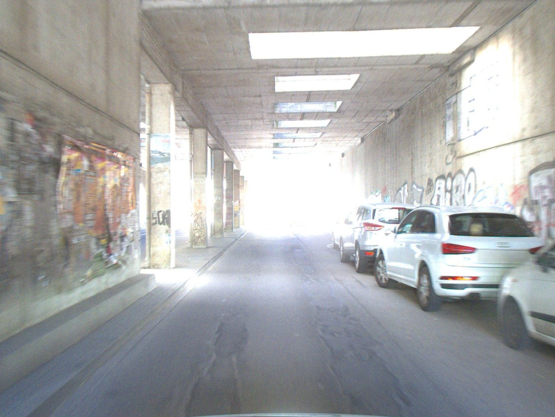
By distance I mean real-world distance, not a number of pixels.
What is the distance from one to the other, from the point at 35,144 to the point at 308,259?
1233cm

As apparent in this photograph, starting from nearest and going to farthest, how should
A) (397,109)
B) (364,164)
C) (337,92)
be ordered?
1. (337,92)
2. (397,109)
3. (364,164)

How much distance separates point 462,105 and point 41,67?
11.2 metres

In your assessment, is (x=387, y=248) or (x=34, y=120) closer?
(x=34, y=120)

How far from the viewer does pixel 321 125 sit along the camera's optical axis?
24.9 m

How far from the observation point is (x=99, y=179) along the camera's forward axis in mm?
7330

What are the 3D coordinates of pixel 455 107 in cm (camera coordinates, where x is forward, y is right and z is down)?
(1467, 464, -251)

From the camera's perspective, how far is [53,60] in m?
5.69

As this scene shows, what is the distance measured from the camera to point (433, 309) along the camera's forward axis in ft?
27.7

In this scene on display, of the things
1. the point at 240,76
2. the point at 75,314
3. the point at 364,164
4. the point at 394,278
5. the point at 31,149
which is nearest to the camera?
the point at 31,149

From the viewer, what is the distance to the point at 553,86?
971 centimetres

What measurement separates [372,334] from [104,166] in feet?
13.5

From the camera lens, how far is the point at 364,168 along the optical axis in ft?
95.0

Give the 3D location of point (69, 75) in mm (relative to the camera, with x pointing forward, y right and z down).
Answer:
(6302, -2355, -1439)

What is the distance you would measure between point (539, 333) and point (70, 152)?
545 centimetres

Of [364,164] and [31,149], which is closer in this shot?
[31,149]

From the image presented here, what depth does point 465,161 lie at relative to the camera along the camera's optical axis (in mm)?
14007

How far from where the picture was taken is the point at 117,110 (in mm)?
8245

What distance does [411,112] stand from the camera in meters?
19.4

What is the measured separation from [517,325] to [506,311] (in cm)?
21

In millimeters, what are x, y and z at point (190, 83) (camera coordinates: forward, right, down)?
(15615, -2447, -3328)

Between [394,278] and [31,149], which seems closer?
[31,149]

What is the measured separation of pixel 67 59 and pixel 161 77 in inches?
251
